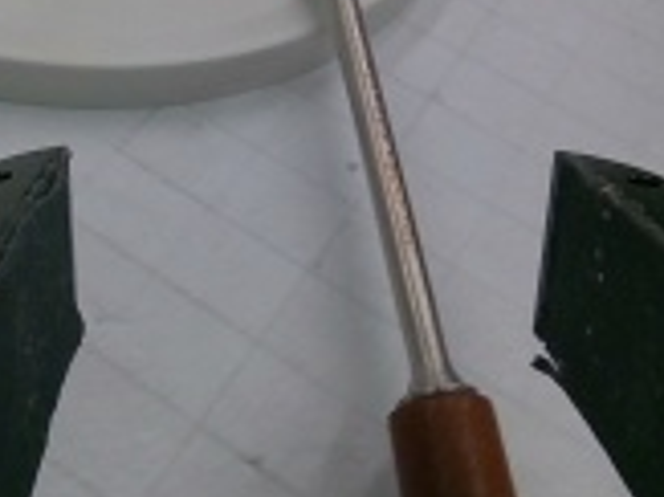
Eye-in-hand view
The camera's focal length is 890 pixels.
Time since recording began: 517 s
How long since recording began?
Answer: 517 s
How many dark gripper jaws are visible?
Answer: Two dark gripper jaws are visible.
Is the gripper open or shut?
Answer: The gripper is open.
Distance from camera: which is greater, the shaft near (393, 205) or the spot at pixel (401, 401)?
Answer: shaft near (393, 205)
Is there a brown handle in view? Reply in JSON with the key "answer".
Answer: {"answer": "yes"}
